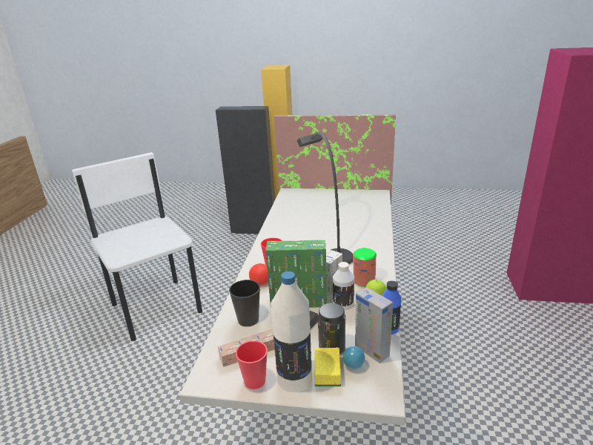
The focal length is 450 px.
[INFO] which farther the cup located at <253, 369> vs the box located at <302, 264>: box
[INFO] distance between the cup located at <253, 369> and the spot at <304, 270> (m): 0.36
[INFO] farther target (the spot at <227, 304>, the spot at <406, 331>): spot at <406, 331>
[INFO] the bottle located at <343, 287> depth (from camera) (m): 1.33
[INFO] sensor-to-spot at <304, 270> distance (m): 1.32
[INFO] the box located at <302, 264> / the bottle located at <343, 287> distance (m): 0.14
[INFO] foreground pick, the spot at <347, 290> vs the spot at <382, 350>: spot at <382, 350>
